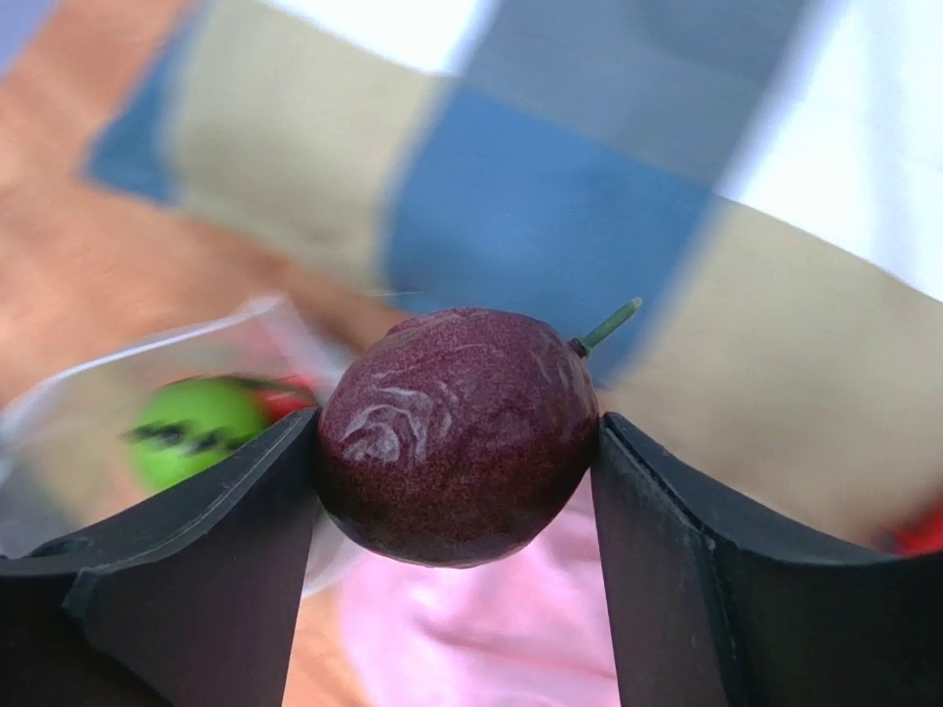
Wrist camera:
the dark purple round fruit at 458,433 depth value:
11.9 cm
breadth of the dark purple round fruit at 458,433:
5.8 cm
